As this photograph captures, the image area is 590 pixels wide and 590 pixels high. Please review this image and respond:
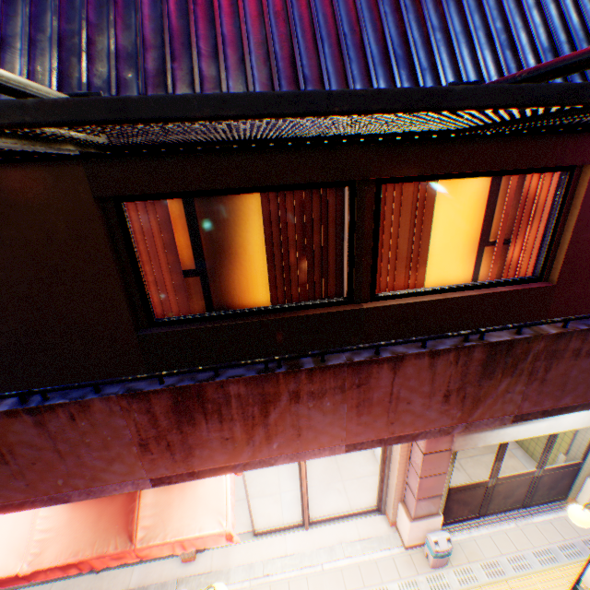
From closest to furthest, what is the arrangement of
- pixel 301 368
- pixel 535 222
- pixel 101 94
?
pixel 101 94, pixel 301 368, pixel 535 222

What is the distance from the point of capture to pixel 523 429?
16.2 feet

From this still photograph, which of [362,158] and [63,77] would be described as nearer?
[63,77]

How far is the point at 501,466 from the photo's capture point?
7.28 meters

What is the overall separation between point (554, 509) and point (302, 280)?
24.9 feet

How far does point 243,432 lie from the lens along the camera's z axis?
2848 mm

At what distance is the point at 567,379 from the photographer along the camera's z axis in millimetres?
3258

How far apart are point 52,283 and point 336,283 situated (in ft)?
11.3

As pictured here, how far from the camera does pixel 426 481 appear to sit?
16.9ft

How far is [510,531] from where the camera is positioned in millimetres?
6031

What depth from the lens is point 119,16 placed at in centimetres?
194

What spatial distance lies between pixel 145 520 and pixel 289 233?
4265mm

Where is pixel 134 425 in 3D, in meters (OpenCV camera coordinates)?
(-1.43, 1.16, 2.62)

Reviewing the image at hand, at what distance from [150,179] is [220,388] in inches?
88.2

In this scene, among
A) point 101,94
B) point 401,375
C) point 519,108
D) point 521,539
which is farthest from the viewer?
point 521,539

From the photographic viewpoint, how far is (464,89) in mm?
929

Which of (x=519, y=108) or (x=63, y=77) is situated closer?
(x=519, y=108)

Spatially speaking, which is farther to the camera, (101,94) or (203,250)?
(203,250)

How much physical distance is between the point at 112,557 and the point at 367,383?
159 inches

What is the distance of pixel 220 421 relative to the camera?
2.75m

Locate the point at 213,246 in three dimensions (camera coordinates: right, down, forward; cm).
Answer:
(-112, -67, 405)

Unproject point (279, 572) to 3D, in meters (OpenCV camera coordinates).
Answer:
(-0.29, 5.29, 5.62)

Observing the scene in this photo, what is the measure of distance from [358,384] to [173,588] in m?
6.01
